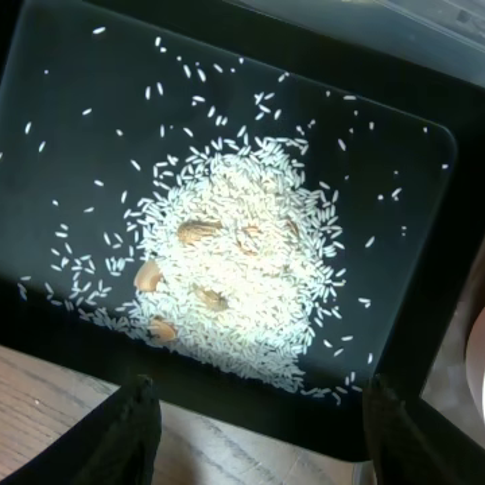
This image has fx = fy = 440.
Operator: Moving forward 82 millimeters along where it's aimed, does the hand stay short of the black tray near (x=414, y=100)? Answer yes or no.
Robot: Yes.
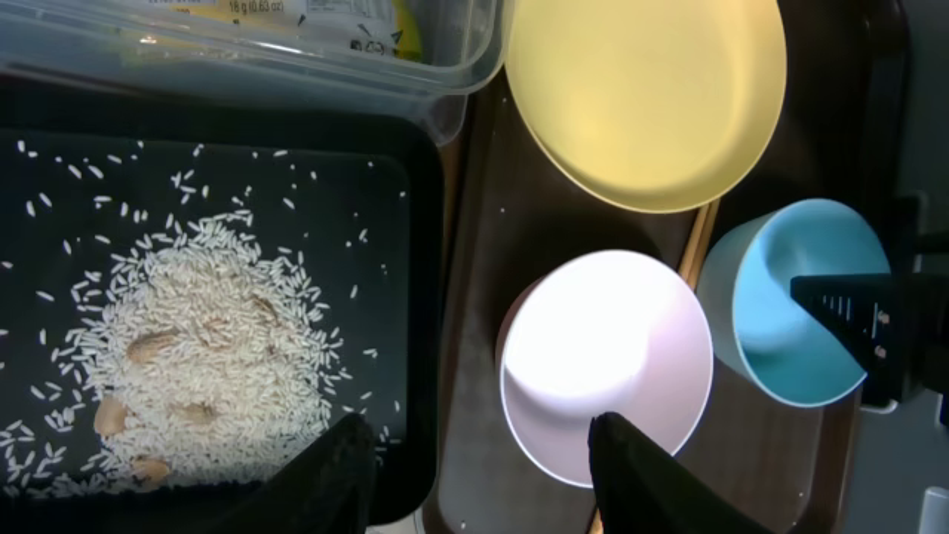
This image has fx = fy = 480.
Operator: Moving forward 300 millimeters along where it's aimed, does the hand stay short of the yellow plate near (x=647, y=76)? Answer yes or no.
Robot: No.
